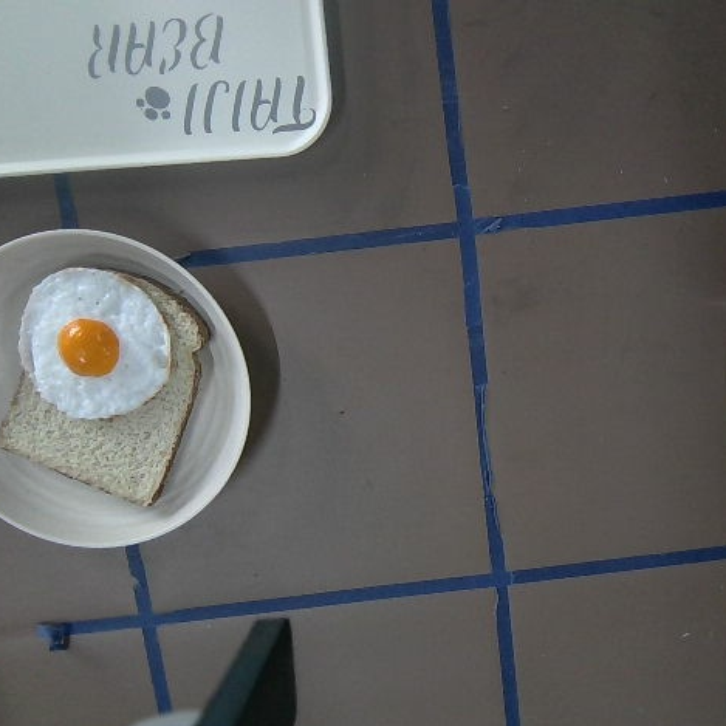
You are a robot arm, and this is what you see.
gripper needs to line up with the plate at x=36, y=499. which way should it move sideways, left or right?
Left
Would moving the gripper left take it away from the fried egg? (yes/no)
No
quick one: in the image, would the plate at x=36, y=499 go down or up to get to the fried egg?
Up
